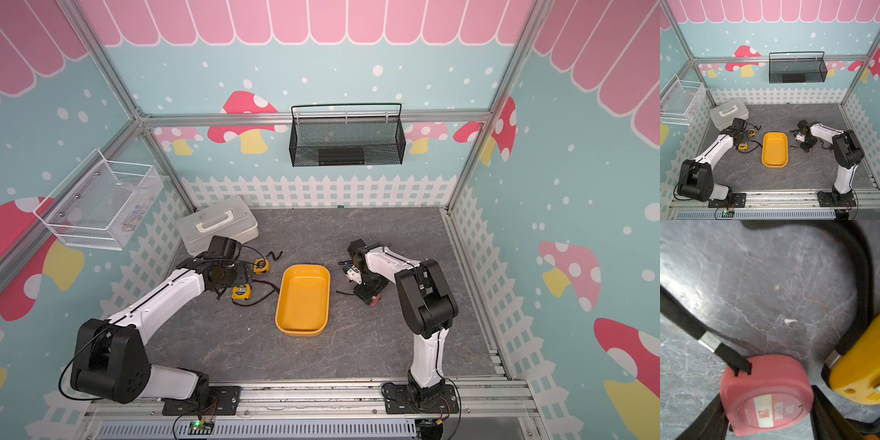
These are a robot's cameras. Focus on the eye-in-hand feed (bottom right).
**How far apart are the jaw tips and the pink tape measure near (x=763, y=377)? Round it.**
0.04m from the fingertips.

